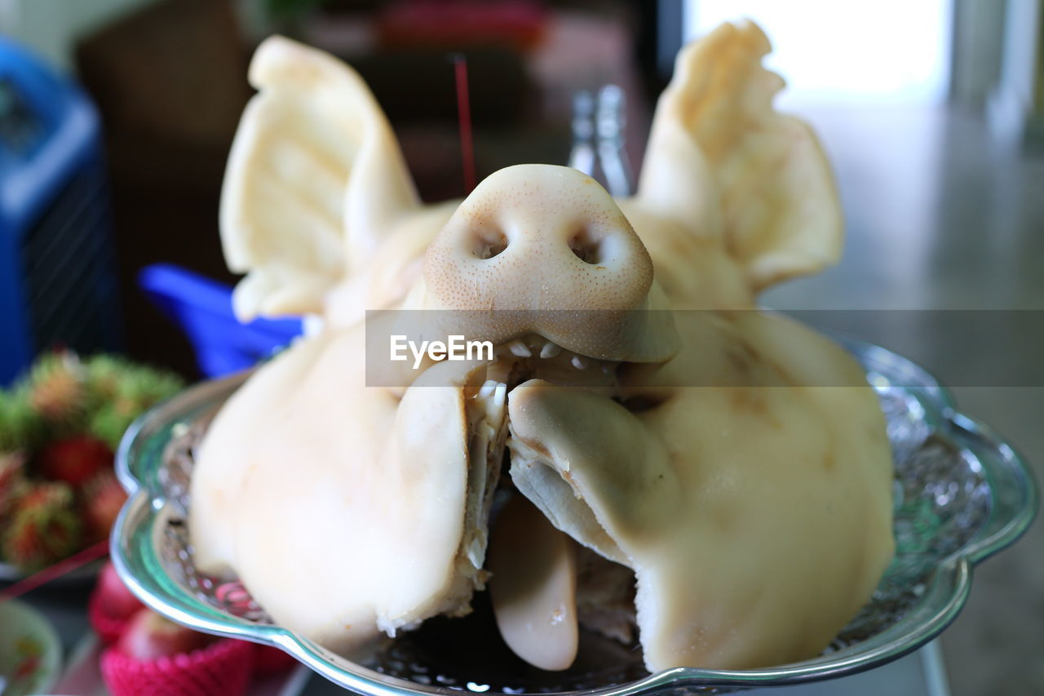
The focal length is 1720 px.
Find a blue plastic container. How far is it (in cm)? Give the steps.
Pixel: (213, 320)
Edge pixels: (142, 274), (269, 356)
Size in pixels = √((269 − 142)² + (356 − 274)²) = 151 px
Real size ≈ 12.7 cm
Depth = focal length × real size / size in pixels = 1720 × 12.7 / 151 = 144.7 cm
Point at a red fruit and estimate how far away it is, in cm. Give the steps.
Pixel: (157, 637)
Edge pixels: (120, 636), (214, 640)
Size in pixels = √((214 − 120)² + (640 − 636)²) = 94 px
Real size ≈ 6.1 cm
Depth = focal length × real size / size in pixels = 1720 × 6.1 / 94 = 111.6 cm
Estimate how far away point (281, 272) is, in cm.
107.1
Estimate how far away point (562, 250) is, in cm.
77.1
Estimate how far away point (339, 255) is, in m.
1.093
